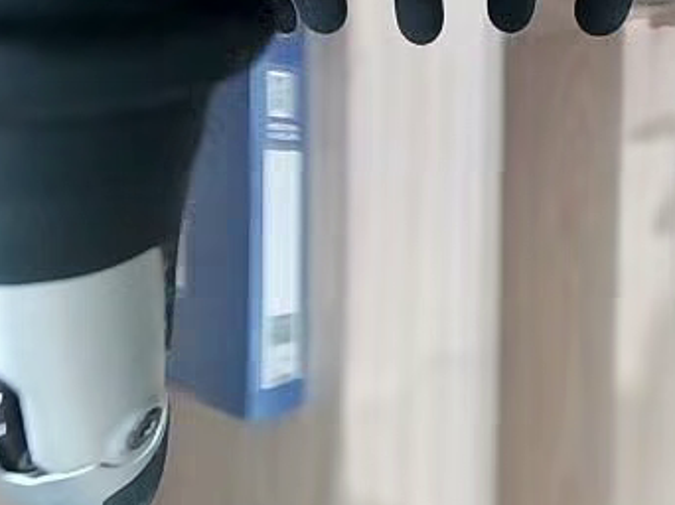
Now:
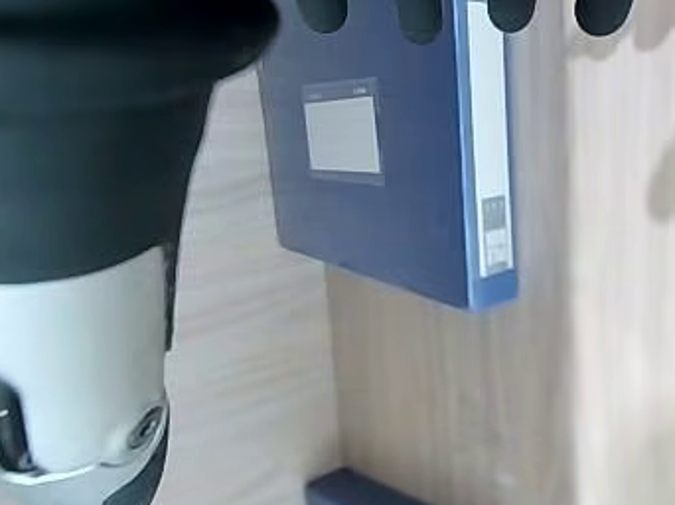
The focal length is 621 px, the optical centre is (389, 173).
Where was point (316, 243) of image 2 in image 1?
hidden
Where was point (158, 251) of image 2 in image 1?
on the gripper
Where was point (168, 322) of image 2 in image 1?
on the gripper
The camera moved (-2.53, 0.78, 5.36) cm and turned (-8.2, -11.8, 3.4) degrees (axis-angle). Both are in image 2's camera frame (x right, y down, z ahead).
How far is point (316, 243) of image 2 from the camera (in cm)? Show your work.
Same point in image 1: hidden, so can't triangulate
Depth ≈ 43.8 cm
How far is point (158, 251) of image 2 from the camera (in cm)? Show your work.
Same point in image 1: it moves with the camera, so can't triangulate
Depth ≈ 6.5 cm
